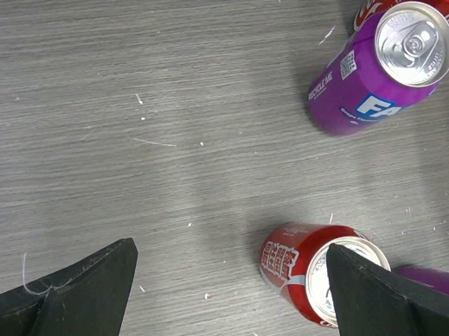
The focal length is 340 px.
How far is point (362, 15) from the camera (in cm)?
30.1
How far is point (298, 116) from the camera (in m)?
0.313
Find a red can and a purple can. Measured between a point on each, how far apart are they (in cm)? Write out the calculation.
Red can: at (304, 267), depth ≈ 19.6 cm
Purple can: at (382, 65), depth ≈ 20.3 cm
Offset in the image plane ≈ 13.1 cm
Depth offset = 20.3 - 19.6 = 0.7 cm
Total distance = √(offset in the image plane² + depth offset²) = √(13.1² + 0.7²) = 13.1 cm
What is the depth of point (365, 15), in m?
0.296
